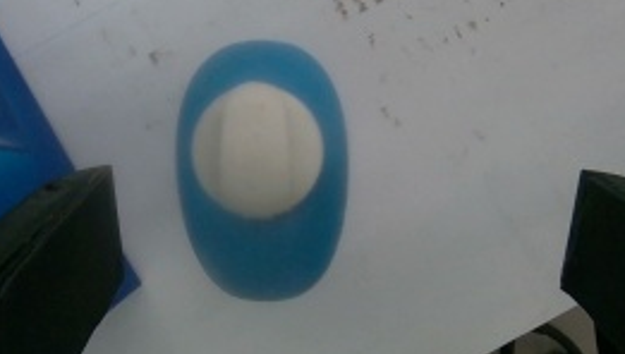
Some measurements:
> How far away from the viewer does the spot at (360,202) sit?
32.2 centimeters
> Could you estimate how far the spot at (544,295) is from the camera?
33.1 centimeters
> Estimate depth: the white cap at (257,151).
12.0 centimeters
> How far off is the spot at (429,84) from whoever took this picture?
32.0 centimeters
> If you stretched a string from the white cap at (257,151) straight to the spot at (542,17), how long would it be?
26.9 centimeters
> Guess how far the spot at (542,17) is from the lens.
32.1 centimeters
